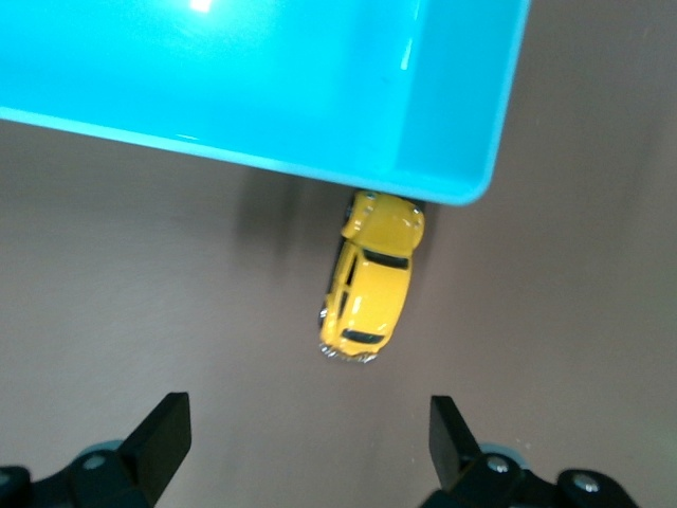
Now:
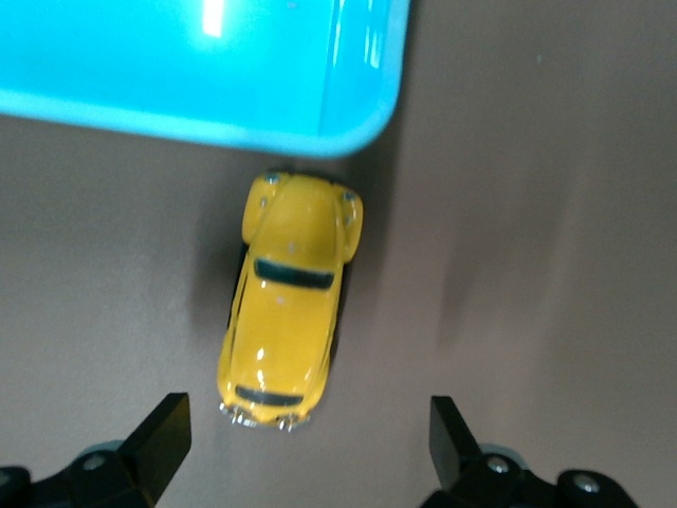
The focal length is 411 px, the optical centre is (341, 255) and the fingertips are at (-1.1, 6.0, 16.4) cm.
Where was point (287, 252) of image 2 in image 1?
[381, 244]
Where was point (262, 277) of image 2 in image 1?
[366, 259]
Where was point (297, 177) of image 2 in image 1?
[384, 195]
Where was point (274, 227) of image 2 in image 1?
[374, 227]
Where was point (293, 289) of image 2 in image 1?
[384, 267]
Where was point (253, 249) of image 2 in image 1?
[359, 240]
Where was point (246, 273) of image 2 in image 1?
[355, 256]
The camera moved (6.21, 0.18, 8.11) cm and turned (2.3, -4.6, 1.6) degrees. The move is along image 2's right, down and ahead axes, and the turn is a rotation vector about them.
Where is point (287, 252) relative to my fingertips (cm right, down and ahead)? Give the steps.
Same point in image 1: (381, 244)
Lens distortion: small
Corrected for the turn = (381, 244) rotated by (-2.3, 4.6, -1.6) degrees = (415, 259)
Disparity in x = 415 − 287 = 128 px
Pixels from centre = 415 − 341 = 74 px
Depth = (focal length × move right − pixels from centre × move ahead) / disparity = (411 × 6.21 − 74 × 8.11) / 128 = (2552.31 − 600.14) / 128 = 1952.17 / 128 = 15.3 cm
Right of the camera = (x − centre x) × depth / focal length = (287 − 341) × 15.3 / 411 = -2.0 cm
Down from the camera = (y − centre y) × depth / focal length = (252 − 255) × 15.3 / 411 = -0.1 cm
Offset = (right, down, depth) − fingertips = (-2.0, -0.1, 15.3) − (-1.1, 6.0, 16.4) = (-0.9, -6.1, -1.1) cm
Would closing now pinch that exact spot? no
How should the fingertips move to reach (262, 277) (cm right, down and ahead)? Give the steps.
Same point in image 1: (366, 259)
Lens distortion: small
Corrected for the turn = (366, 259) rotated by (-2.3, 4.6, -1.6) degrees = (400, 274)
Disparity in x = 400 − 262 = 138 px
Pixels from centre = 400 − 341 = 59 px
Depth = (focal length × move right − pixels from centre × move ahead) / disparity = (411 × 6.21 − 59 × 8.11) / 138 = (2552.31 − 478.49) / 138 = 2073.82 / 138 = 15.0 cm
Right of the camera = (x − centre x) × depth / focal length = (262 − 341) × 15.0 / 411 = -2.9 cm
Down from the camera = (y − centre y) × depth / focal length = (277 − 255) × 15.0 / 411 = 0.8 cm
Offset = (right, down, depth) − fingertips = (-2.9, 0.8, 15.0) − (-1.1, 6.0, 16.4) = (-1.8, -5.2, -1.4) cm
Would closing now pinch that exact spot? no
